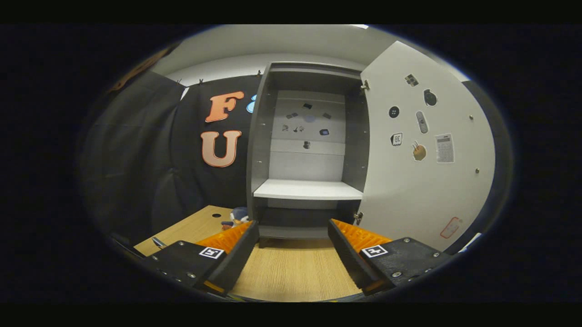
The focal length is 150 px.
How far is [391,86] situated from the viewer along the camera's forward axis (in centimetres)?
25.1

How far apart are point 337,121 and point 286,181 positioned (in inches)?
16.86

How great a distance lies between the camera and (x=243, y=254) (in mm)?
94

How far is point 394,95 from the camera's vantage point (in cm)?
24.8

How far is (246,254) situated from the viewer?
10.0cm

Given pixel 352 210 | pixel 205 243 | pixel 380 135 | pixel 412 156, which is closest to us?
pixel 205 243

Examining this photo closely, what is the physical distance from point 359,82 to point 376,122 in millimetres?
266

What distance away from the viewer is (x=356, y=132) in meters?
0.53

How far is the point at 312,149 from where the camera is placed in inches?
27.14

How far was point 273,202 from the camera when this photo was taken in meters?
0.75

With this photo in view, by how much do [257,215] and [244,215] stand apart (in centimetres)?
5.0

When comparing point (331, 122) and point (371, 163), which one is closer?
point (371, 163)

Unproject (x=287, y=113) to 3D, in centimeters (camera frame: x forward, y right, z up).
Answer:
(67.7, -2.4, 30.6)

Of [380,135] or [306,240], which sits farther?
[306,240]

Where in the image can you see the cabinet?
(261, 149)

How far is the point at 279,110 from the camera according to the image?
0.67 m

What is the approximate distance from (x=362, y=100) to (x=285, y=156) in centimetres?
44.6

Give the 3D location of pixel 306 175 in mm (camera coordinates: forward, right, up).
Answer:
(697, 69, -43)
